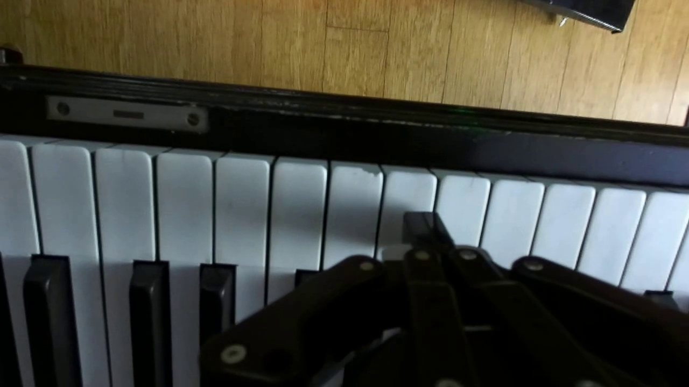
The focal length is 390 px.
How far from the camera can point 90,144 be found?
162 millimetres

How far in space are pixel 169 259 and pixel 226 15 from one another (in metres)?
0.785

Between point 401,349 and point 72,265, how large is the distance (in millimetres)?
151

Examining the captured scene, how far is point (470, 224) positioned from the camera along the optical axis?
171 millimetres

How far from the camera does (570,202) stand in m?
0.171

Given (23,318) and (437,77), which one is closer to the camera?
(23,318)

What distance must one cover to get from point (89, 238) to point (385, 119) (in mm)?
136

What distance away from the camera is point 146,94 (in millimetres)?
174

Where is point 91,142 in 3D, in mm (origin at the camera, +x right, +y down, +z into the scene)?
(-110, -23, 170)

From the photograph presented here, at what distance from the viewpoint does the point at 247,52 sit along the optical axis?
0.840m

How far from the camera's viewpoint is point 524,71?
0.877 m

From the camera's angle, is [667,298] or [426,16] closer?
[667,298]

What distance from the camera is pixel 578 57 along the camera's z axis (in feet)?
2.876

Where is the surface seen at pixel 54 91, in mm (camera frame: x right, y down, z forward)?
(-125, -44, 169)

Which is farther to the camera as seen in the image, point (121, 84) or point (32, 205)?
point (121, 84)

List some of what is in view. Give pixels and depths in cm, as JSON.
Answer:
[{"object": "metal plate", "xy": [128, 114], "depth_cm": 17.2}, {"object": "white keys", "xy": [186, 210], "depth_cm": 16.3}, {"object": "dark rail", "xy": [334, 131], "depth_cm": 17.7}, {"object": "black keys", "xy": [151, 317], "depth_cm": 16.4}]

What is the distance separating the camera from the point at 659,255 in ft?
0.590

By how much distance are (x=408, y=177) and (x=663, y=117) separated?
3.461ft
